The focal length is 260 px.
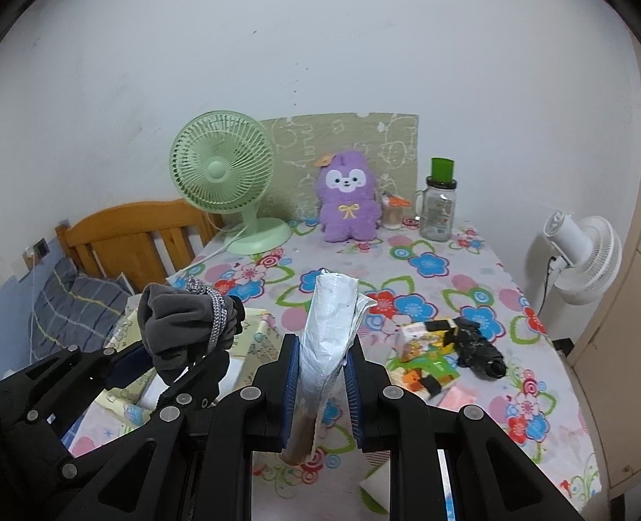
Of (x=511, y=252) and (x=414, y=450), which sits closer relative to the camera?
(x=414, y=450)

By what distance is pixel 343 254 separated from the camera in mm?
548

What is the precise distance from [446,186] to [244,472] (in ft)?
1.890

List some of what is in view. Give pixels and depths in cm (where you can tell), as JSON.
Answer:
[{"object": "bin", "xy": [253, 324]}, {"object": "cardboard tube", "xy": [328, 324], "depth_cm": 10.6}, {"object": "flowered tablecloth", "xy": [428, 264], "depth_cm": 49.3}]

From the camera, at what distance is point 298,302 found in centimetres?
43.2

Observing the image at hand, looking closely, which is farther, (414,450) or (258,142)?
(258,142)

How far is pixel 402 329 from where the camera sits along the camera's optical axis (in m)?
0.296

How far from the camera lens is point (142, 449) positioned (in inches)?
1.80

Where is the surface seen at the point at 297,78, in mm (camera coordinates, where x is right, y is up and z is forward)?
(-56, 446, 533)

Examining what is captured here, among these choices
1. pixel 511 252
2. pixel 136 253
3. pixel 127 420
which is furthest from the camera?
pixel 136 253

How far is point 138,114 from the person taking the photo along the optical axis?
575 mm

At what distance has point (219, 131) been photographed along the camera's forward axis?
41.7cm

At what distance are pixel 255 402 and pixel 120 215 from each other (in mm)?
973

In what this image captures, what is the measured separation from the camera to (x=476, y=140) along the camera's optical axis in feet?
1.828

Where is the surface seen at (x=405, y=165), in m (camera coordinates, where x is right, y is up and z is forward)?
(0.218, 0.246, 0.626)

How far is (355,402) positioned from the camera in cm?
7.7

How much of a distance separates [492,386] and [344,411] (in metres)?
0.191

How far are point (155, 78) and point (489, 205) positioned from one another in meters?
1.041
